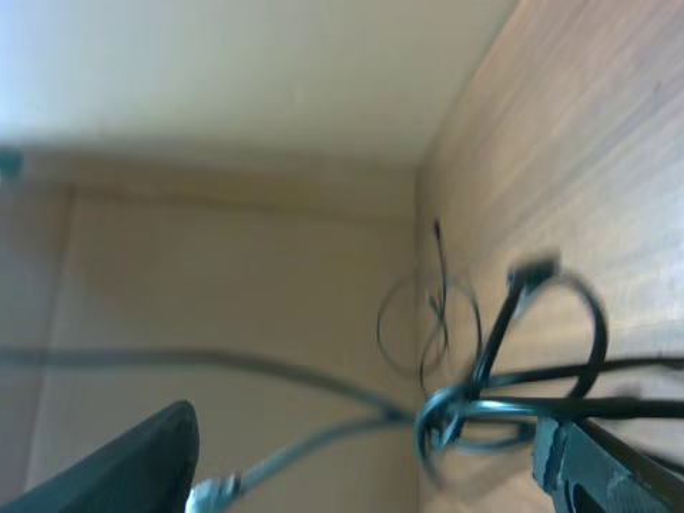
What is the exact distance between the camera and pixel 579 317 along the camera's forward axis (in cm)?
36.0

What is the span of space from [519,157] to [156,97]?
0.538m

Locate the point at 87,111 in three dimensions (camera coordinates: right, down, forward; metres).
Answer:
(-0.399, -0.228, 0.751)

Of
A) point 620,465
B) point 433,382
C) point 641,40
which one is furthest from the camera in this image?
point 433,382

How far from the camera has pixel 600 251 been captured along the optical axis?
34.0cm

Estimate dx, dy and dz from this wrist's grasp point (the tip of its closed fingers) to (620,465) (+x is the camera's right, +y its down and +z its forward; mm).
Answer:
(34, -4, -31)

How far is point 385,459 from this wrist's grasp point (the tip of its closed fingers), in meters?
0.709

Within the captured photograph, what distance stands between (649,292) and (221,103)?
627 millimetres

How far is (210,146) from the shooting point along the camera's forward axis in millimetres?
827

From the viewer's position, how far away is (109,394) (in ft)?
2.411

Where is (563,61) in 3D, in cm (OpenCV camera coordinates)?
(20.4, -17.9, 40.9)

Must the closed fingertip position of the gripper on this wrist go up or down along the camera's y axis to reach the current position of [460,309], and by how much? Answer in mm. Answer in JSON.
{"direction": "down", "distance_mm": 37}

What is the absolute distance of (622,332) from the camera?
12.28 inches

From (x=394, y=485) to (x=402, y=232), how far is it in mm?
425

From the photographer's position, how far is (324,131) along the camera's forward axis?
77.4 centimetres

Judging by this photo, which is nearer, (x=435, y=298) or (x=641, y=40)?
(x=641, y=40)

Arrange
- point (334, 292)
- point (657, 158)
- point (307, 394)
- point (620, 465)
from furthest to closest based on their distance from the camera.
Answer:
point (334, 292) > point (307, 394) > point (657, 158) > point (620, 465)

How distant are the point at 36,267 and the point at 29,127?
0.234 meters

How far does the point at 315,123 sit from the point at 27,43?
0.390 meters

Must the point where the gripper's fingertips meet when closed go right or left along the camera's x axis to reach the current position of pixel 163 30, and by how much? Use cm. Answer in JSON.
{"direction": "left", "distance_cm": 22.6}

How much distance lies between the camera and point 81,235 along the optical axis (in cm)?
79.6

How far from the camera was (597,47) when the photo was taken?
0.359m

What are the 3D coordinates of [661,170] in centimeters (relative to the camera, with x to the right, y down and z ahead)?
(20.9, -5.6, 28.5)

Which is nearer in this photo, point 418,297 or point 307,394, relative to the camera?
point 307,394

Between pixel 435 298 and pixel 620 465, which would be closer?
pixel 620 465

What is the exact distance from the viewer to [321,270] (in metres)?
0.815

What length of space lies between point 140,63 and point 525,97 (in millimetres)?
502
